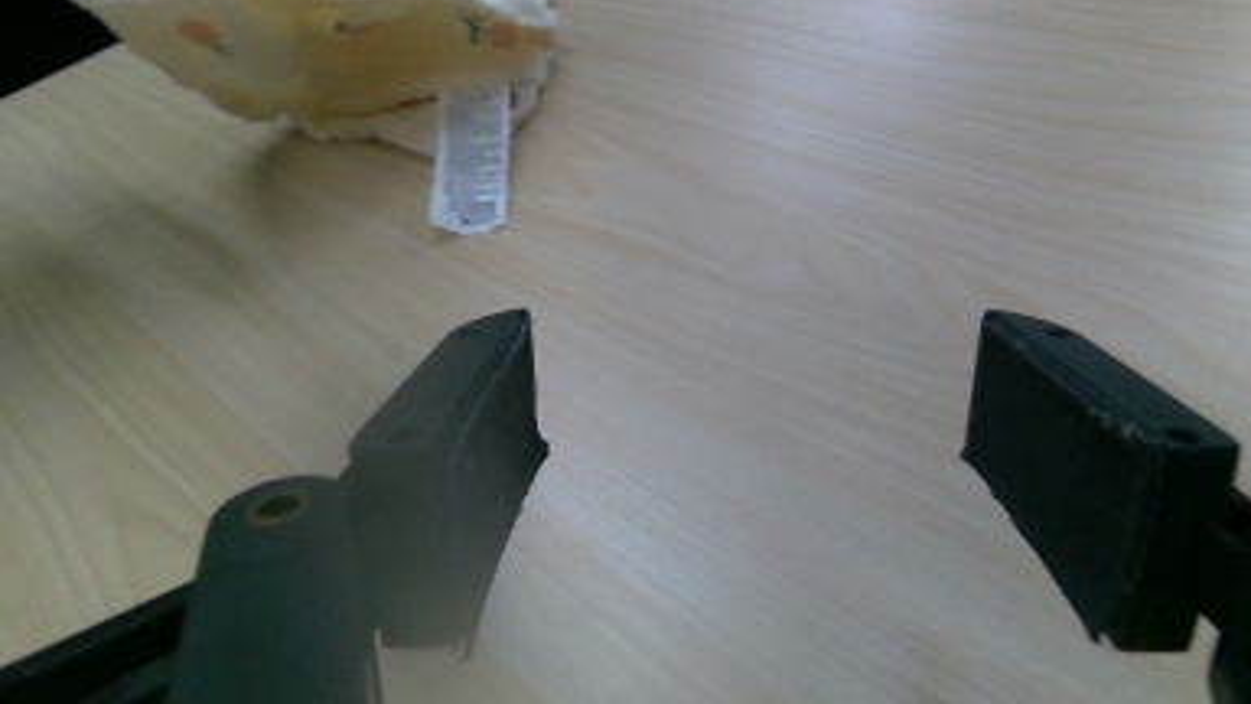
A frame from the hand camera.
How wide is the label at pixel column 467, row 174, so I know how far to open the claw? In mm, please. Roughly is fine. approximately 28 mm
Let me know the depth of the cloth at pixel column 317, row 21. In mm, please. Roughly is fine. approximately 262 mm
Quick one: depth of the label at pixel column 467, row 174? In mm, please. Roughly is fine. approximately 274 mm
